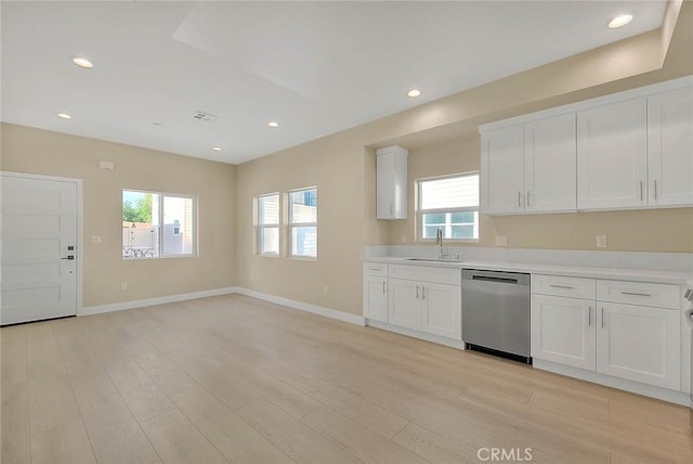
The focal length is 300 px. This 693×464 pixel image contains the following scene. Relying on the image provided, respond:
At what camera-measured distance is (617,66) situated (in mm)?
2482

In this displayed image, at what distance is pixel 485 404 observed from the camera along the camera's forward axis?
2.28m

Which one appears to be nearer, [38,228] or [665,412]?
[665,412]

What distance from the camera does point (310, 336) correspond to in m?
3.84

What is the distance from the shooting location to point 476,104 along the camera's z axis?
3.23 m

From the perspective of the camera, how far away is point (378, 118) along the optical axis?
164 inches

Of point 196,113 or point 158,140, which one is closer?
point 196,113

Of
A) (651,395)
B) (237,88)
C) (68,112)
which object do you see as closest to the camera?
(651,395)

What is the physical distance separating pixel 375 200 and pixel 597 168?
2538 millimetres

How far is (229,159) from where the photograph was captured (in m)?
6.36

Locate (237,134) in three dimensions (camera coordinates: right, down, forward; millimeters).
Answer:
(-1710, -1523, 4781)

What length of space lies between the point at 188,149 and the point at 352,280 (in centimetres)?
384

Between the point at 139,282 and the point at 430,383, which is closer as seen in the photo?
the point at 430,383

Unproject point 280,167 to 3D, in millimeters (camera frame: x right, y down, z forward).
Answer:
(-1233, -1213, 5727)

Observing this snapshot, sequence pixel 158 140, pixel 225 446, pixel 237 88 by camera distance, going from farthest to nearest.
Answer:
pixel 158 140, pixel 237 88, pixel 225 446

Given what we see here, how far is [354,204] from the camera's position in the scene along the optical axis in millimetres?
4484

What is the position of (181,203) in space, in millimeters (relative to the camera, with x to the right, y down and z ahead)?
(-3280, -570, 6043)

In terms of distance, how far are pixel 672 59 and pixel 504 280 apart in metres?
2.12

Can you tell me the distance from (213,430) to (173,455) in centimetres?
26

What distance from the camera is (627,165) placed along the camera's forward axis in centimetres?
268

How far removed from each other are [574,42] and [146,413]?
4.38m

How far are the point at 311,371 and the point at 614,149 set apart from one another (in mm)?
3425

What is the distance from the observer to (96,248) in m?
4.95
